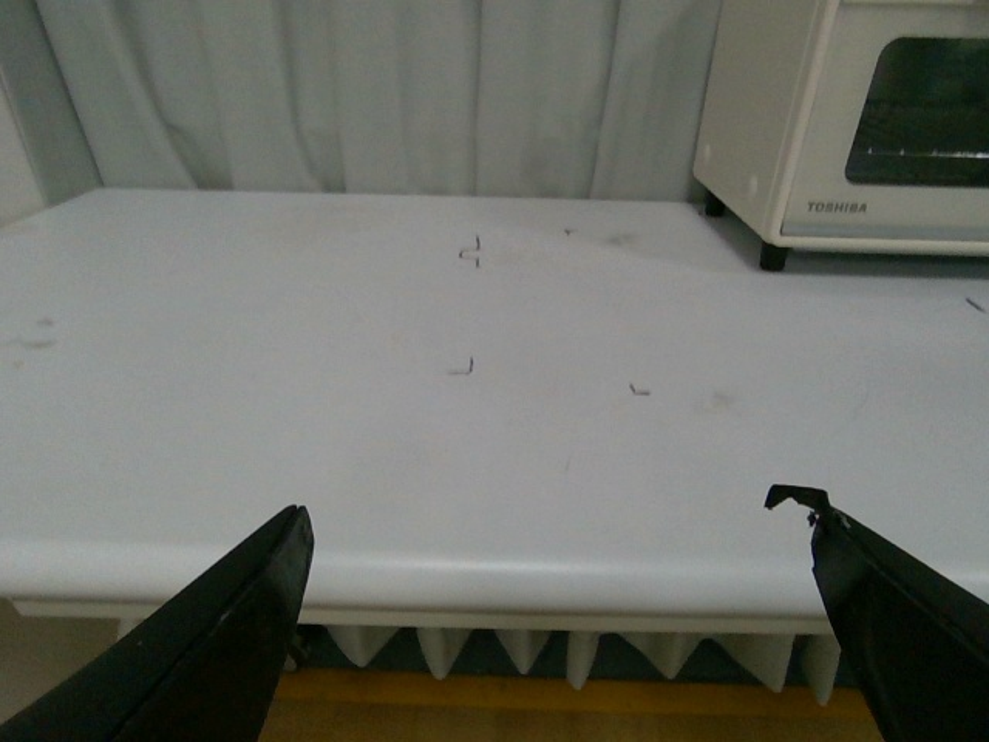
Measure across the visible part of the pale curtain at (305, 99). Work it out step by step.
True size ~ 63.7 cm
Endpoints: (74, 99), (702, 99)
Apparent size = 702 - 74 = 628 px
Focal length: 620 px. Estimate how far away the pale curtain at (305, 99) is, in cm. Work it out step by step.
Depth = focal length * true size / apparent size = 620 * 63.7 / 628 = 62.9 cm
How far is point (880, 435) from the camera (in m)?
0.340
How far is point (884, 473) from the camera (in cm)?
31.2
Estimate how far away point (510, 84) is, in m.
0.606
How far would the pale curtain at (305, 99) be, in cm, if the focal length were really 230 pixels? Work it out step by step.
Depth = focal length * true size / apparent size = 230 * 63.7 / 628 = 23.3 cm
